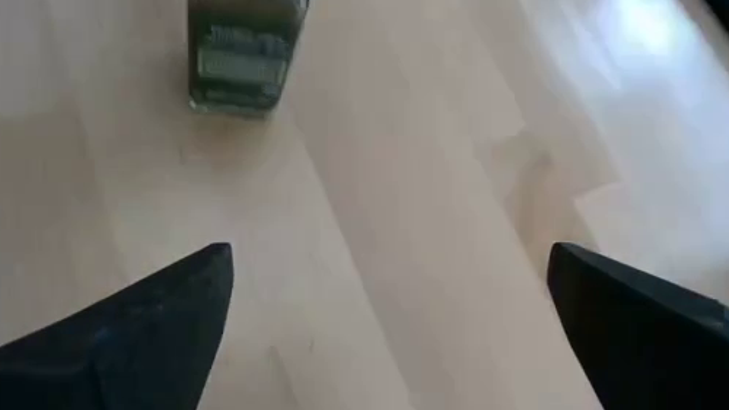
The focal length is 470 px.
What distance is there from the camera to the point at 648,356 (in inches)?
3.29

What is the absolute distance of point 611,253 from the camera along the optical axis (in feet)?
0.90

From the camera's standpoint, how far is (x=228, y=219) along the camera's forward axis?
0.692 ft

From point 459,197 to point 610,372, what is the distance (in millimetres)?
164

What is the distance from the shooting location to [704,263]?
0.972 ft

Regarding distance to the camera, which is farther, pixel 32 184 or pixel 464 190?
pixel 464 190

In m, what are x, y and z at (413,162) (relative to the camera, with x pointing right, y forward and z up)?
(0.026, 0.252, 0.023)

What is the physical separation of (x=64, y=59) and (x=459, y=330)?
0.738 feet

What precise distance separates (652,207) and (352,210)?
19.6cm

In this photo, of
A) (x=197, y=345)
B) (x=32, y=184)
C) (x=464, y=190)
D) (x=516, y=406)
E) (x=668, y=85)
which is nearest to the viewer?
(x=197, y=345)

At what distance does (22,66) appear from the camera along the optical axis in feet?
0.66

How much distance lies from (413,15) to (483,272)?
0.16m

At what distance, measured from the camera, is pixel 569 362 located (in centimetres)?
24.3

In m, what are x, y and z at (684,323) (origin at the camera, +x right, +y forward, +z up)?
(0.049, 0.075, -0.018)

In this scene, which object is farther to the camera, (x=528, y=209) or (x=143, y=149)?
(x=528, y=209)

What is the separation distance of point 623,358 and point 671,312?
1.7 cm

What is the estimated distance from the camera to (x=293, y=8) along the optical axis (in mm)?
161

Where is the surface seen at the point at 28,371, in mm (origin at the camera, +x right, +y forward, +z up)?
(-36, 49, -18)

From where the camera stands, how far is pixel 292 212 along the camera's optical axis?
0.727 feet

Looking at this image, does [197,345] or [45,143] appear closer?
[197,345]

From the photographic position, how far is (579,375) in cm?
24.2

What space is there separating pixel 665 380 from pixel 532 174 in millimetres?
207

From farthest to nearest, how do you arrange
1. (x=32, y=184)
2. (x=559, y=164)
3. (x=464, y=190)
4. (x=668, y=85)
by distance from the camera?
1. (x=668, y=85)
2. (x=559, y=164)
3. (x=464, y=190)
4. (x=32, y=184)
